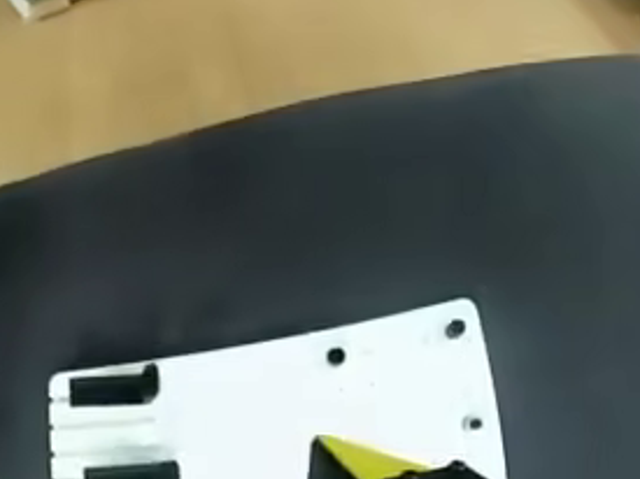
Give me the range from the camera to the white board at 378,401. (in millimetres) 295 mm
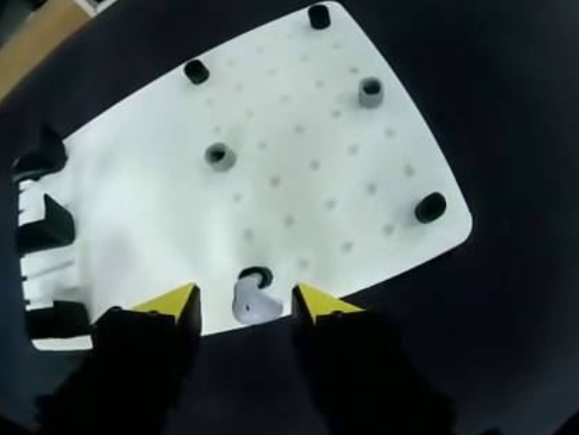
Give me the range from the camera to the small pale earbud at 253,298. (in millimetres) 99 mm
